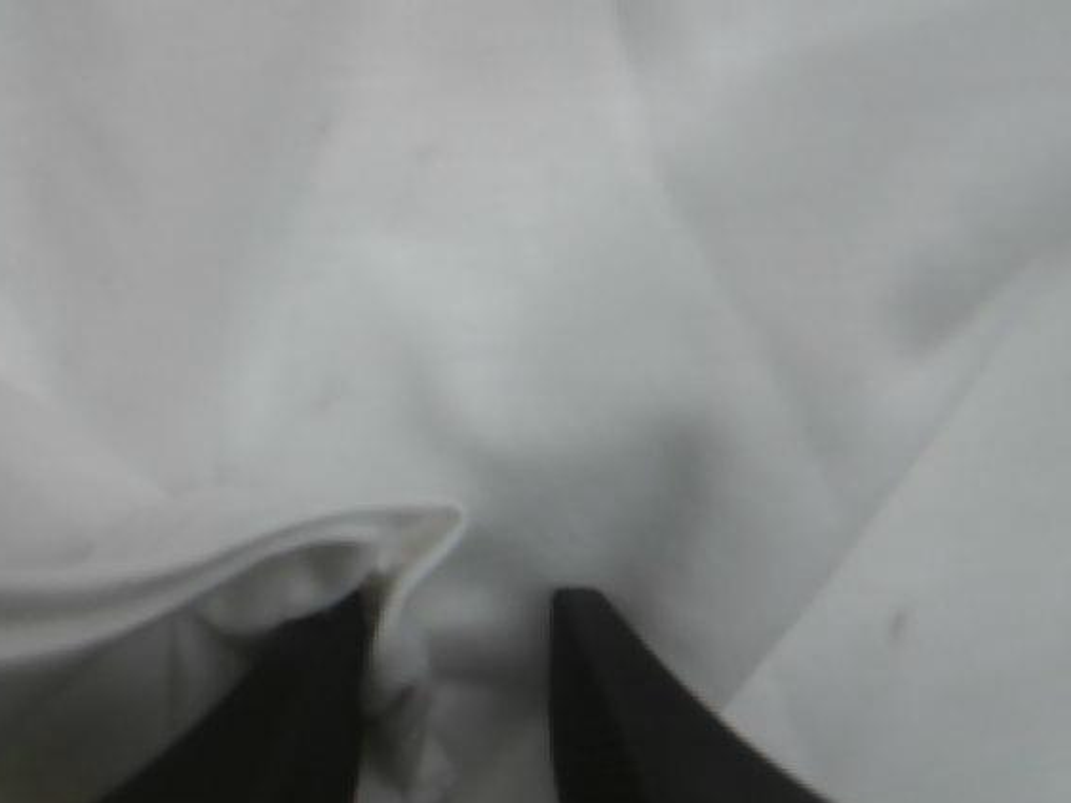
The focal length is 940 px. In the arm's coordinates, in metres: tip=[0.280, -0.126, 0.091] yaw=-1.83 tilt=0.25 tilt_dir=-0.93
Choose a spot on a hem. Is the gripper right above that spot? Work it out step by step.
Hem: at (408, 524)
Going straight down, the gripper lands at: (452, 621)
Offset right in the picture ~ -0.006 m
Offset up in the picture ~ 0.014 m
Picture right, in the arm's axes = (cos(yaw), sin(yaw)) = (cos(-1.83), sin(-1.83)) = (-0.256, -0.967)
Picture up, in the arm's axes = (-sin(yaw), cos(yaw)) = (0.967, -0.256)
Move = offset right * picture right + offset up * picture up = -0.006 * (-0.256, -0.967) + 0.014 * (0.967, -0.256) = (0.015, 0.002) m
Goal = tip + move = (0.280, -0.126) + (0.015, 0.002) = (0.295, -0.124) m
Distance to move = sqrt(0.015**2 + 0.002**2) = 0.015 m
Lined up (within 0.02 m)? 0.015 < 0.02, so yes
